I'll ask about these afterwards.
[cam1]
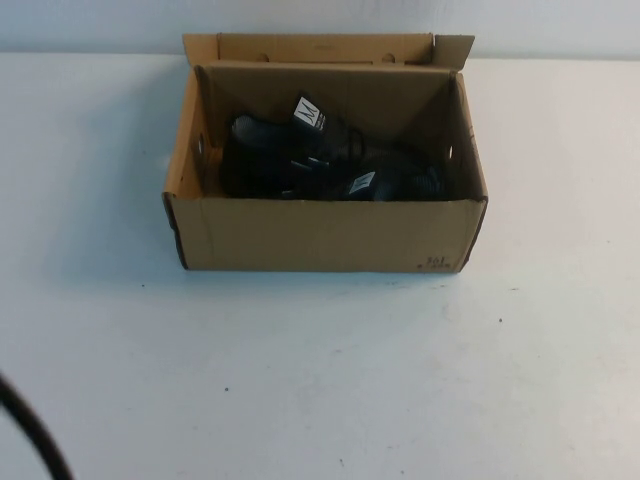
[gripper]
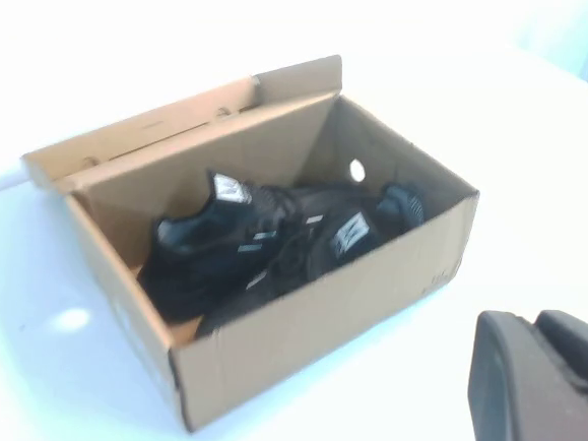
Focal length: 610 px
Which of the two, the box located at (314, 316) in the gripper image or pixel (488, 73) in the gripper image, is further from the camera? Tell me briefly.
Probably pixel (488, 73) in the gripper image.
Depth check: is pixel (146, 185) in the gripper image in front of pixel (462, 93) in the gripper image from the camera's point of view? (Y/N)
Y.
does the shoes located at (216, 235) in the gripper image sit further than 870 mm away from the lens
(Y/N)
N.
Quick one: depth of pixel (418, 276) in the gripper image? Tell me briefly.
Roughly 581 mm.
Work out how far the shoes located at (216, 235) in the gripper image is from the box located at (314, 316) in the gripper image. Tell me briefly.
Straight line: 133 mm.
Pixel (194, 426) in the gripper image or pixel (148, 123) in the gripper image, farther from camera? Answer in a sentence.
Pixel (148, 123) in the gripper image sits farther back.
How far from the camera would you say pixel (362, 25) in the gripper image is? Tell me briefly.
Somewhere near 941 mm.
